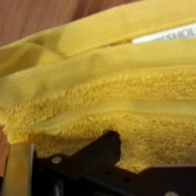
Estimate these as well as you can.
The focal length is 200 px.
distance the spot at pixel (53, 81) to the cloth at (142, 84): 6.0 centimeters
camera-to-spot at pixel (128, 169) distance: 8.4 centimeters
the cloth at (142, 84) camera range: 13.2 centimeters
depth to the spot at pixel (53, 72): 13.9 centimeters
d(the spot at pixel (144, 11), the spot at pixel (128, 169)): 9.5 centimeters
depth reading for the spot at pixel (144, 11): 12.4 centimeters
